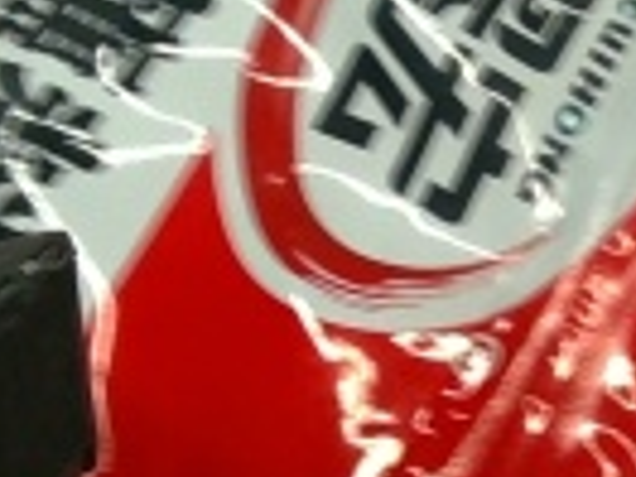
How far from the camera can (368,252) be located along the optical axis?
12.3cm

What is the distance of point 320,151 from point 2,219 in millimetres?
42

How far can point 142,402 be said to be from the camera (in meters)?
0.127

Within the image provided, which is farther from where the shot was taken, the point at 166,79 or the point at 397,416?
the point at 166,79

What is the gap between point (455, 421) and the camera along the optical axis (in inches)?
4.31

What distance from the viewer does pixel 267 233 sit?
5.10 inches

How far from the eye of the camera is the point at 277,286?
0.414ft

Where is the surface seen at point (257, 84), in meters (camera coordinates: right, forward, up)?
(-0.007, 0.139, 0.020)

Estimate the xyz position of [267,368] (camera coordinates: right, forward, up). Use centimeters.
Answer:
(-0.5, 12.2, -1.5)

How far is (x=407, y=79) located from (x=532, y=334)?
3.8 cm

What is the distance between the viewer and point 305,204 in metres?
0.129

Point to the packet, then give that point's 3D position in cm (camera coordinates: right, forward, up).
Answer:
(517,113), at (2.4, 12.2, 1.5)

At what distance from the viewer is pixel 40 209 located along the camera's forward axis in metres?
0.141

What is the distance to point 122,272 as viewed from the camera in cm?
13.5

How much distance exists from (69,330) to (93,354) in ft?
0.140

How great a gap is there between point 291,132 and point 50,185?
3.2 centimetres

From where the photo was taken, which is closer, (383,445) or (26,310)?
(26,310)

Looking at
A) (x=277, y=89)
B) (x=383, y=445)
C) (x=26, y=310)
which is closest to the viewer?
(x=26, y=310)
